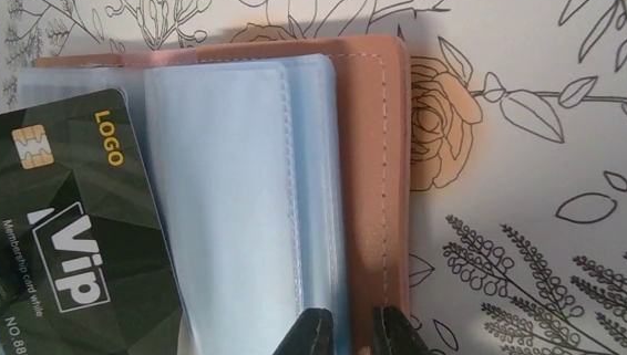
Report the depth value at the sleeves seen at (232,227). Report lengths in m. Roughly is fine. 0.11 metres.
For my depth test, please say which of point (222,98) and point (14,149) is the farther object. Point (14,149).
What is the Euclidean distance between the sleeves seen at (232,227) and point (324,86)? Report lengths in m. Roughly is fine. 0.04 metres.
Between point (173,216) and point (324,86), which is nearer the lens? Point (324,86).
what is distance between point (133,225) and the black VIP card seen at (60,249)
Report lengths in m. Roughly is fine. 0.02 metres.
